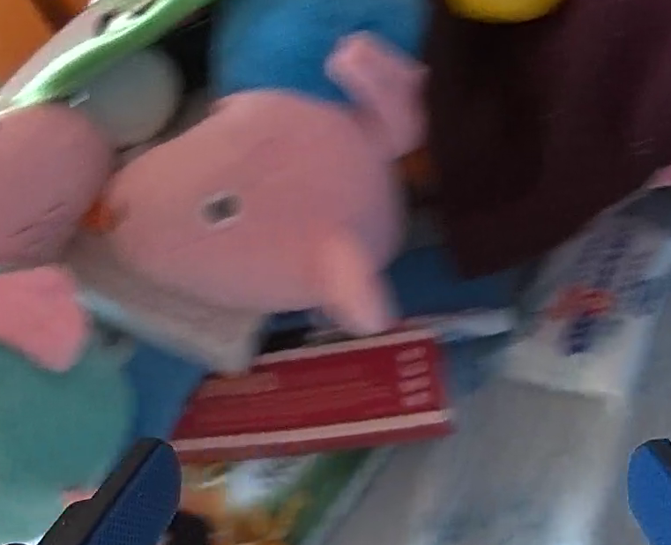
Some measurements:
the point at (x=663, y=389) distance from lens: 22 cm
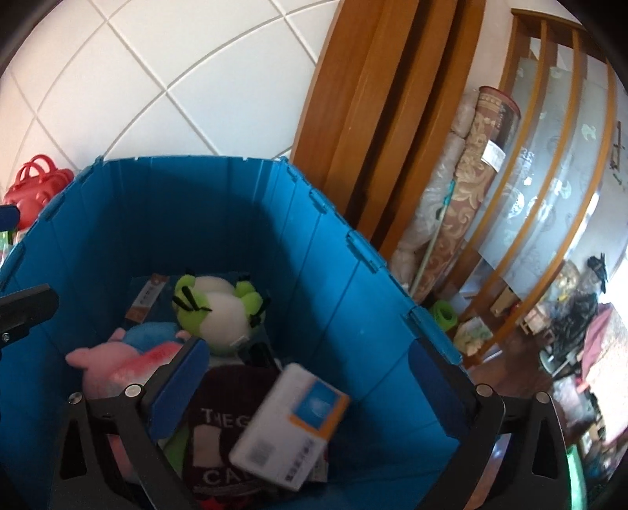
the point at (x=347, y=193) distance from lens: 70 cm
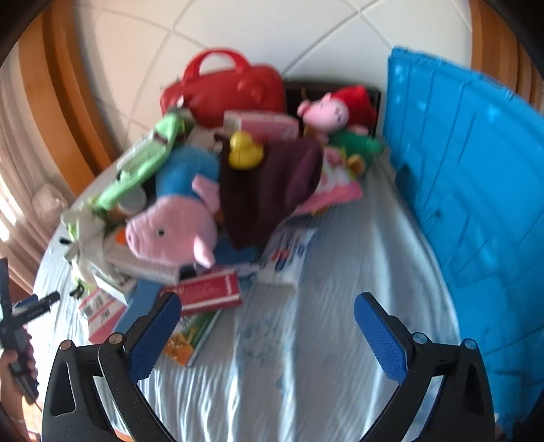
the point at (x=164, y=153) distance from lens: 24 cm
